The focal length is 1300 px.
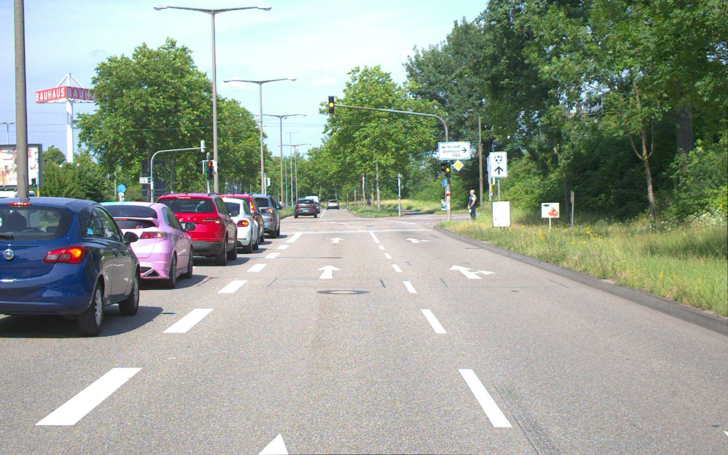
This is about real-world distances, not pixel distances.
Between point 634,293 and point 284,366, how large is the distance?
9107mm

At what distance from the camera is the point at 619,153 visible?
185 ft

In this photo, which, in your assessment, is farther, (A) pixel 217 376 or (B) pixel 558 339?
(B) pixel 558 339

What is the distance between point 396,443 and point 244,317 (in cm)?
827

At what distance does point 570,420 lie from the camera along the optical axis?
29.5 ft

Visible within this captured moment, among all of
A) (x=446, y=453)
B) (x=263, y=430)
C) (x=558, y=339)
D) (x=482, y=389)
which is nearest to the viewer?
(x=446, y=453)

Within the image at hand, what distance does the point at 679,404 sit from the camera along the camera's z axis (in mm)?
9708

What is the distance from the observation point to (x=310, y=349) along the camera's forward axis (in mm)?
12990

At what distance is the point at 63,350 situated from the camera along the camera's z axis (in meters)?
12.7

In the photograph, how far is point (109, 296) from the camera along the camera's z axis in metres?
13.9

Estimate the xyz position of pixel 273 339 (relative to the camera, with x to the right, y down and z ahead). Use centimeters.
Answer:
(-94, 123, 1385)

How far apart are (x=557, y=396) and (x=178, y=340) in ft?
16.2

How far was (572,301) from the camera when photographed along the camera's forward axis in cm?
1900

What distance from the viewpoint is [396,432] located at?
8435 millimetres

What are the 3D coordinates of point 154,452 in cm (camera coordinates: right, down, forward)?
(-123, 136, 772)

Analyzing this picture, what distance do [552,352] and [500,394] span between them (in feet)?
9.04

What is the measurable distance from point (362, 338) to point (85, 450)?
6.29 meters

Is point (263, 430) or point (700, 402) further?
point (700, 402)

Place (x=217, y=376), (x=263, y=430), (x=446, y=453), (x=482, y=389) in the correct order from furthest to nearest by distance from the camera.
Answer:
(x=217, y=376) > (x=482, y=389) > (x=263, y=430) > (x=446, y=453)

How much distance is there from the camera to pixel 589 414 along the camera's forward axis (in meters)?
9.15

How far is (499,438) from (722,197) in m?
30.8

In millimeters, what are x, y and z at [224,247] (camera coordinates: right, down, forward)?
(-2954, 514, 28031)

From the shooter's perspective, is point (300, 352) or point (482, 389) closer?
point (482, 389)
